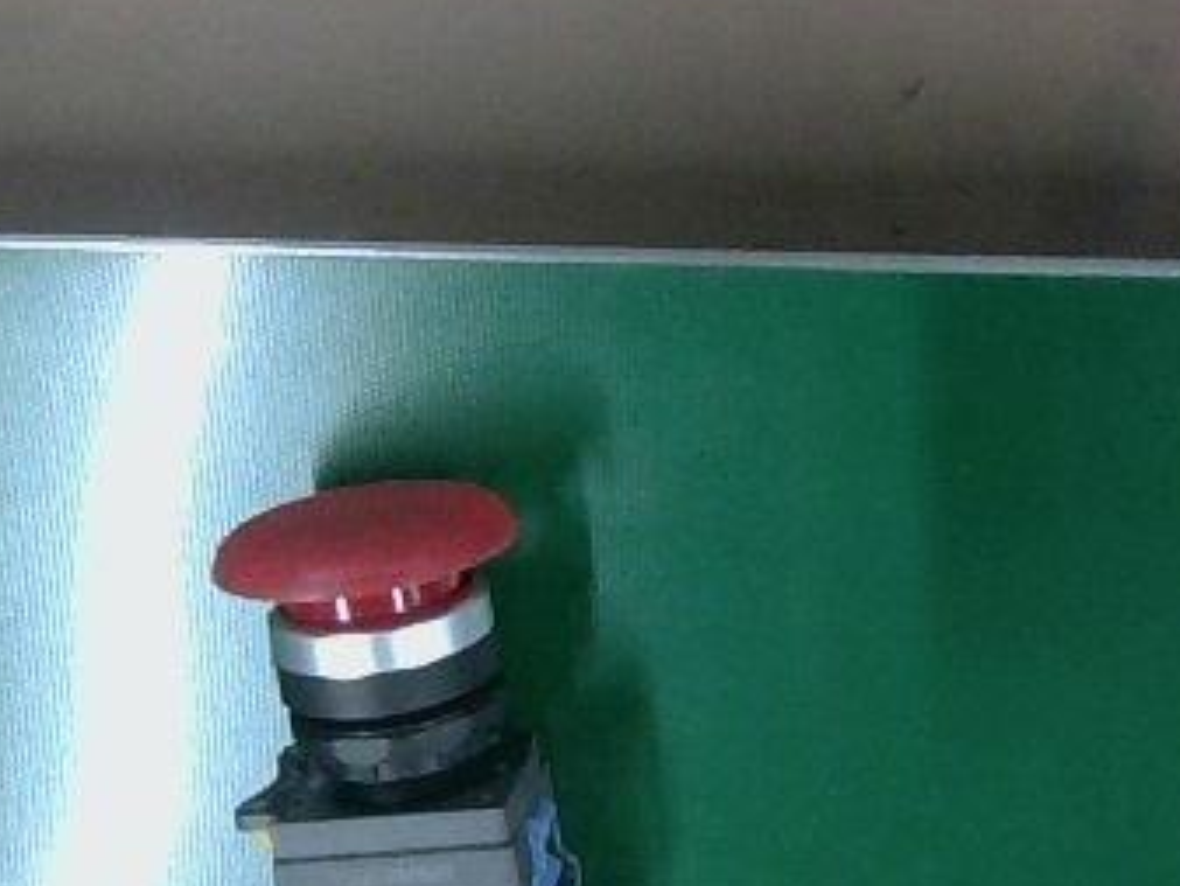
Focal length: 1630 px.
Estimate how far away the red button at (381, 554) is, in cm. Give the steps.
Actual size ≈ 3.9 cm
Endpoints: (215, 578), (516, 535)
Size in the image = √((516 − 215)² + (578 − 535)²) = 304 px
Depth = focal length × actual size ÷ size in the image = 1630 × 3.9 ÷ 304 = 20.9 cm
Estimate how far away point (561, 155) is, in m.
0.287
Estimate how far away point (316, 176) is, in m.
0.288
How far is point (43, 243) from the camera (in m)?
0.224
